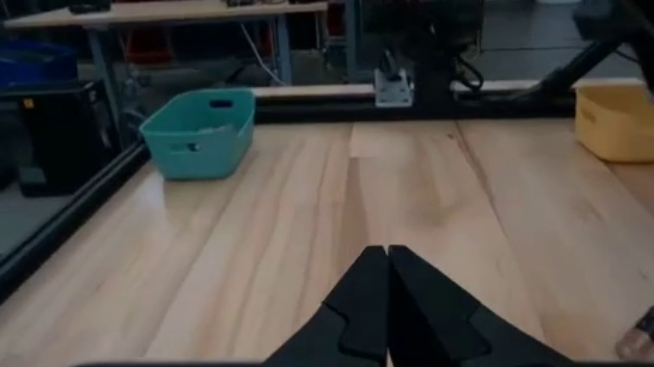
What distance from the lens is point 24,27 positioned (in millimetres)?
2698

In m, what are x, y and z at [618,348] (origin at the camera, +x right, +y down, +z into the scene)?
(0.173, 0.098, 0.261)

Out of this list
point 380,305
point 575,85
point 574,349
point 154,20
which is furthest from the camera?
point 154,20

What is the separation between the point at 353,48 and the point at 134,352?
2.607 m

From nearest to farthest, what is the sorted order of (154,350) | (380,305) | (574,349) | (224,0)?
(380,305) → (574,349) → (154,350) → (224,0)

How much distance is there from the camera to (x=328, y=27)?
356.8 cm

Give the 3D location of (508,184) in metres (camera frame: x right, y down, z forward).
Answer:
(0.185, 0.002, 0.456)

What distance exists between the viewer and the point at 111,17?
8.650 feet

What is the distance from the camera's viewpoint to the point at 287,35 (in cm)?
285.3

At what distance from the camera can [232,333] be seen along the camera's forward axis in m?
0.301

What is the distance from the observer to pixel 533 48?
4.181 m

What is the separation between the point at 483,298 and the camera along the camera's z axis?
1.030 ft

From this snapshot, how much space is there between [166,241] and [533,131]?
0.456 metres

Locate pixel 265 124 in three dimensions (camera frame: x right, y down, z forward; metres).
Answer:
(-0.088, -0.084, 0.656)

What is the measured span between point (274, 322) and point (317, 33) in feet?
11.482

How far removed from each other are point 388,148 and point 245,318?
1.002ft

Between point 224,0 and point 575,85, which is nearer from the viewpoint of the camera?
point 575,85

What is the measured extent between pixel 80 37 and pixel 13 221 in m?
1.673

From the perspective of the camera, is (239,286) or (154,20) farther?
(154,20)

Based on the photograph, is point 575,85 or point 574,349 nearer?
point 574,349

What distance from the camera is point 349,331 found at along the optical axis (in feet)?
0.210

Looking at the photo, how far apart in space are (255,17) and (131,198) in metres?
2.304

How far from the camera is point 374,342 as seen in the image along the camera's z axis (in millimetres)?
61
